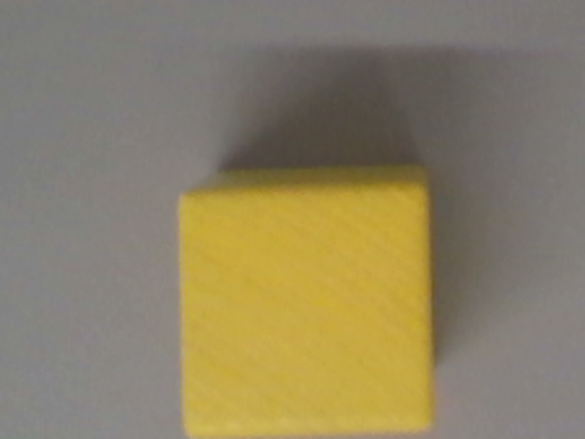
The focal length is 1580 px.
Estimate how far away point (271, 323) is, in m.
0.274
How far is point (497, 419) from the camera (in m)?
0.320
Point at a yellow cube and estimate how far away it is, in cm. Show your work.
Pixel: (305, 263)
Edge pixels: (184, 305), (431, 300)
Span in the image = sqrt((431 - 184)^2 + (305 - 300)^2) = 247 px
Real span ≈ 4.3 cm
Depth = focal length * real span / span in the image = 1580 * 4.3 / 247 = 27.5 cm
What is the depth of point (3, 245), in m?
0.320
